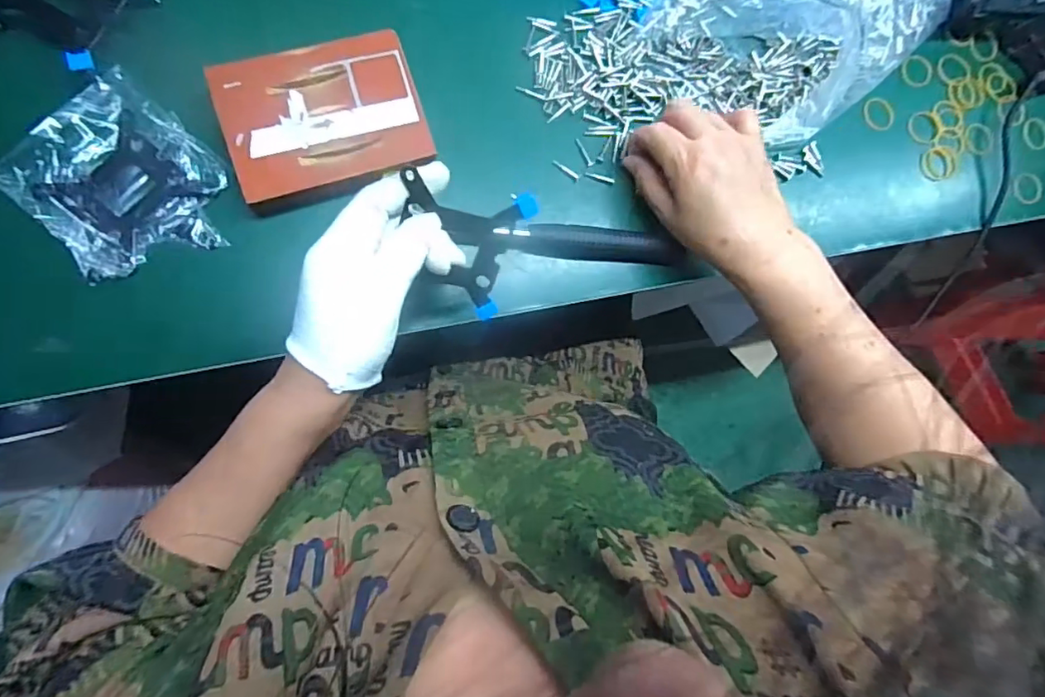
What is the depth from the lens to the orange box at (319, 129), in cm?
40.3
